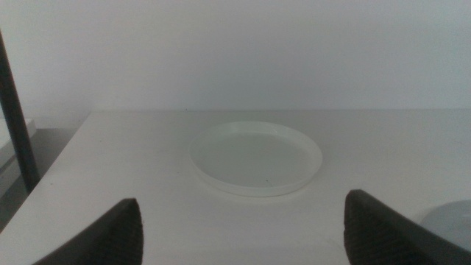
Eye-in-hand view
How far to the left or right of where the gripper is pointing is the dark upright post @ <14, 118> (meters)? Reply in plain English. From here, 0.26 metres left.
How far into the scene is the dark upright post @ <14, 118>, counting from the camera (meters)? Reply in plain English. 0.39 metres.
